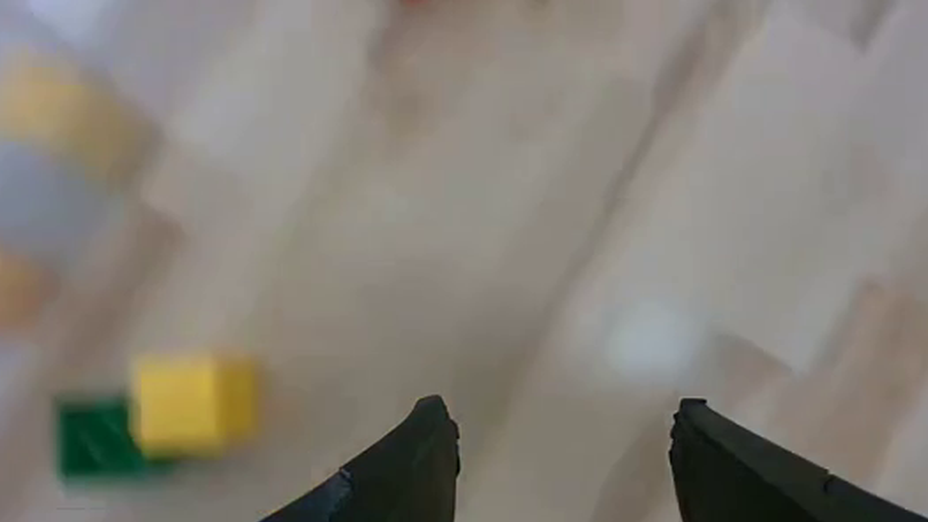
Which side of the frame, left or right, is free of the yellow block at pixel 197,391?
right
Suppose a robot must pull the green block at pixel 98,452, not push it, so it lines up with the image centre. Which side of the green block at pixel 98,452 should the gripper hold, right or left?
right
